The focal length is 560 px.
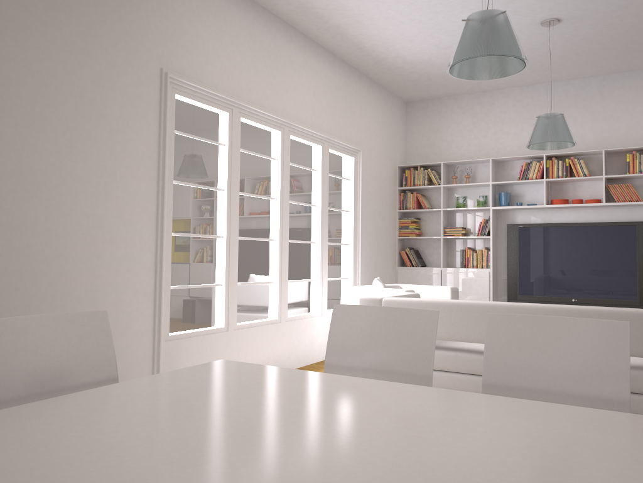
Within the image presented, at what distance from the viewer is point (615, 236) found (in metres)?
6.79

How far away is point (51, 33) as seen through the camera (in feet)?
11.1

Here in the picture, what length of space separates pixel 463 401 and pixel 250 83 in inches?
161

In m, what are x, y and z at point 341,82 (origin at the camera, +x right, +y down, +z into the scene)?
(0.24, -1.75, 6.64)

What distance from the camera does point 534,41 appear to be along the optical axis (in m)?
6.05

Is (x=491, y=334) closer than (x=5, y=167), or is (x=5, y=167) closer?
(x=491, y=334)

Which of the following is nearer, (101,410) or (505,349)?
(101,410)

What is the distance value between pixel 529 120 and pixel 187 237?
5.20 meters

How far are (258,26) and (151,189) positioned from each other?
2086mm

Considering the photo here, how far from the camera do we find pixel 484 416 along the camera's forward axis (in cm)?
144

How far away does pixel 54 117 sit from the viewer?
3394mm

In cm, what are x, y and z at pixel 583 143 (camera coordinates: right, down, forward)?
(337, -111, 718)

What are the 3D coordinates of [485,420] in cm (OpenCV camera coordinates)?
(42, 48, 141)

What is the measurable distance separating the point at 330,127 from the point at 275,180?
1251mm

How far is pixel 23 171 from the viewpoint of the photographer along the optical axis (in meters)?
3.22

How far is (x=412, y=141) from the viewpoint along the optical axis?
27.4ft

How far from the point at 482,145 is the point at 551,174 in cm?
112

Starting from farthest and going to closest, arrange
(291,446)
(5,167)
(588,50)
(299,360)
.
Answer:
1. (588,50)
2. (299,360)
3. (5,167)
4. (291,446)

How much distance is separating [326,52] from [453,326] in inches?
151

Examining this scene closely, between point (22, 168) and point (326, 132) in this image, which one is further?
point (326, 132)

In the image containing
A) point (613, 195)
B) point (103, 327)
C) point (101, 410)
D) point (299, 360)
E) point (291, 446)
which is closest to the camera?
point (291, 446)

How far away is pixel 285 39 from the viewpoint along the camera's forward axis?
5603 millimetres

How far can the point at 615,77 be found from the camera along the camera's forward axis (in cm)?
703
